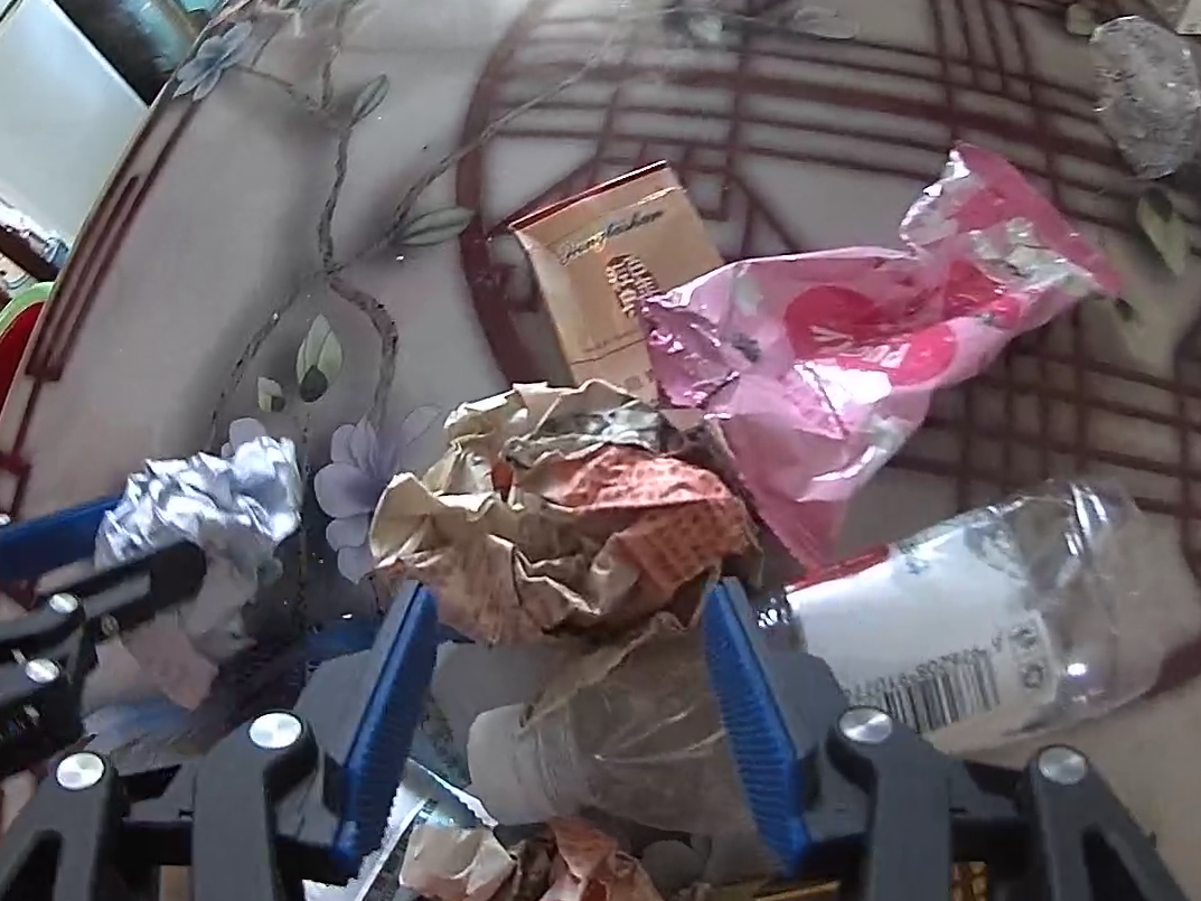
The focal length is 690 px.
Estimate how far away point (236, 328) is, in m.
0.255
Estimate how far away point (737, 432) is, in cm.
15.1
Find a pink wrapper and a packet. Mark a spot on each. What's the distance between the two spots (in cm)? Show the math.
Pink wrapper: pixel (814, 359), depth ≈ 16.4 cm
Packet: pixel (621, 243), depth ≈ 20.5 cm
Offset in the image plane ≈ 6.0 cm
Depth offset = 20.5 - 16.4 = 4.1 cm
Straight-line distance = sqrt(offset in the image plane^2 + depth offset^2) = sqrt(6.0^2 + 4.1^2) = 7.3 cm
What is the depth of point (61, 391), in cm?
27.1
